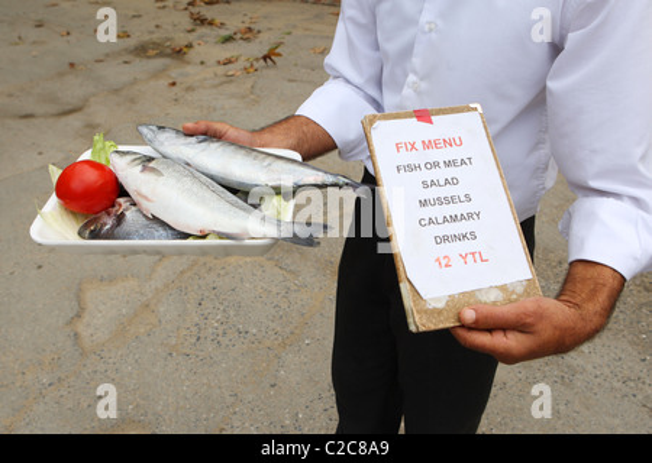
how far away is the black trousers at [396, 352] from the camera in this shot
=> Around 104.8 centimeters.
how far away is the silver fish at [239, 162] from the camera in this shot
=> Around 88.3 centimeters.
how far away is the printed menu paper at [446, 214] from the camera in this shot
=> Around 70.0 centimeters.
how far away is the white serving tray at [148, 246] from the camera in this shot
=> Around 81.2 centimeters.
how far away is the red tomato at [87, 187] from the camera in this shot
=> Around 84.4 centimeters.
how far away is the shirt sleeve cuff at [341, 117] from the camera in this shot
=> Around 96.3 centimeters.
